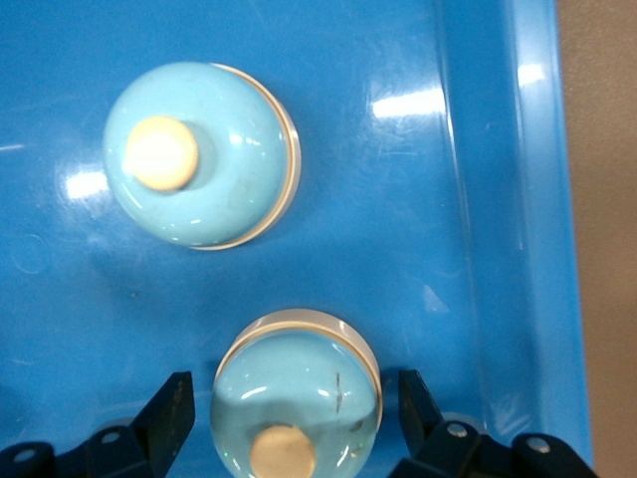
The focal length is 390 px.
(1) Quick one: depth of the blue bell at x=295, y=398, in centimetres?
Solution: 11.7
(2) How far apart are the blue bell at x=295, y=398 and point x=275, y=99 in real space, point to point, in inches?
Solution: 3.9
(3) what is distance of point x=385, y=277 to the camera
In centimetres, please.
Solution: 14.7
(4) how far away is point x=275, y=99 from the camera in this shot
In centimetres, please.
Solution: 13.4
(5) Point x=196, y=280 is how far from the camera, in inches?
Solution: 6.0
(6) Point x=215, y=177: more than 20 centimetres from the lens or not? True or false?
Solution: false
